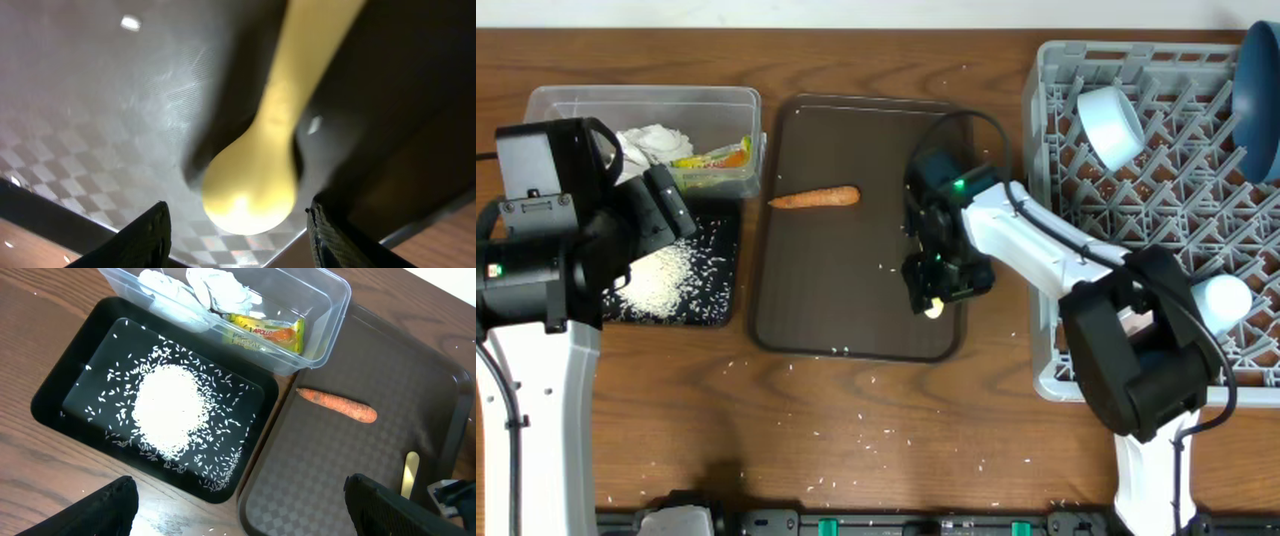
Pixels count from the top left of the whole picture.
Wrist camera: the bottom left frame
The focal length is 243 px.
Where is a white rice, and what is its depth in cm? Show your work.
Location: (167, 406)
Edge pixels: (147, 441), (191, 374)
Size in pixels = √((191 - 147)² + (441 - 374)²) = 80 px
Physical size ≈ 11.5 cm
Distance from the camera = focal length × physical size / size in pixels = 243 × 11.5 / 80 = 34.9 cm
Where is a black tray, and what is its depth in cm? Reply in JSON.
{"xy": [51, 386], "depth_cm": 30.0}
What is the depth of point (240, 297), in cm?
35.9
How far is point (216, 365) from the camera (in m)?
0.366
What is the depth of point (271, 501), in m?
0.352
